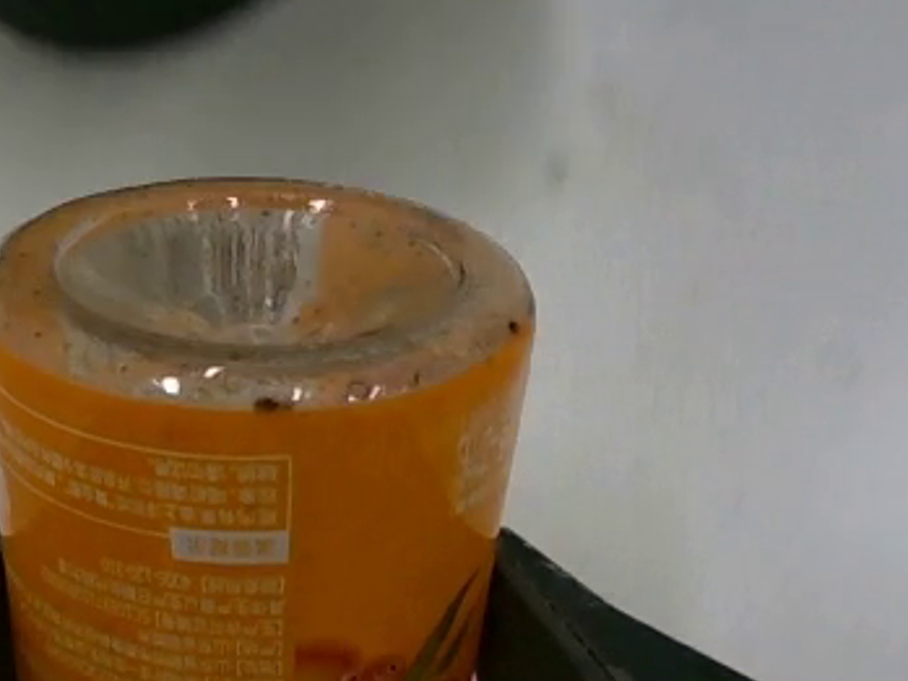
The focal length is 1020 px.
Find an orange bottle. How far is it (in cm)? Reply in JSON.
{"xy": [248, 583], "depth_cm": 10.1}
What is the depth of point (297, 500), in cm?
9.7
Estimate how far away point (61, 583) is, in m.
0.108
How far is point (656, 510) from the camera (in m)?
0.341
